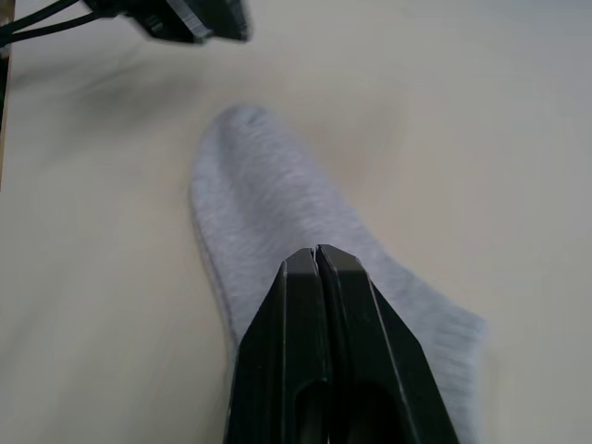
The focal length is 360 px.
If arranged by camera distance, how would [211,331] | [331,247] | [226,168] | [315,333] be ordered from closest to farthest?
[315,333]
[331,247]
[211,331]
[226,168]

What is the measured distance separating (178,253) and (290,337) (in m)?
0.115

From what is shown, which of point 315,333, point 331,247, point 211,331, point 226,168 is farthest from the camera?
point 226,168

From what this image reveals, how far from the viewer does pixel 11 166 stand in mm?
207

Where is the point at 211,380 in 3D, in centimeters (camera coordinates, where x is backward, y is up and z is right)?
(-12.6, -5.7, -3.0)

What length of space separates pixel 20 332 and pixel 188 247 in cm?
7.1

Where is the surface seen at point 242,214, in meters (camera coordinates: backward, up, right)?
(-0.167, 0.002, -0.025)

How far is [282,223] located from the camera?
155 mm

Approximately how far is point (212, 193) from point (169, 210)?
0.077 feet

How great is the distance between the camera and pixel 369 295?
0.230ft

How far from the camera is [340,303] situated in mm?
67

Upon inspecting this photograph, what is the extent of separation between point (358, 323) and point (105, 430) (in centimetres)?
10.4

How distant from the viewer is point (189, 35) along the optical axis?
14.6 centimetres

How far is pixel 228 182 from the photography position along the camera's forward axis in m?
0.182

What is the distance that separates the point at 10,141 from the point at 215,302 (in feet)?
0.605

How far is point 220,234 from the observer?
16.1 cm

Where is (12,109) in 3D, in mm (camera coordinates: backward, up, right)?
(-249, 76, -198)

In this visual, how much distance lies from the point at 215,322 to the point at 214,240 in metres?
0.036

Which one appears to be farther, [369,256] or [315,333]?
[369,256]

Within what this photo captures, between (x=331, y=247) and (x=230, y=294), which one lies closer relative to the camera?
(x=331, y=247)

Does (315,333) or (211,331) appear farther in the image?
(211,331)

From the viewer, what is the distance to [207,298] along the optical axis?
0.482ft

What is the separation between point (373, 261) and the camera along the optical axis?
0.144 meters
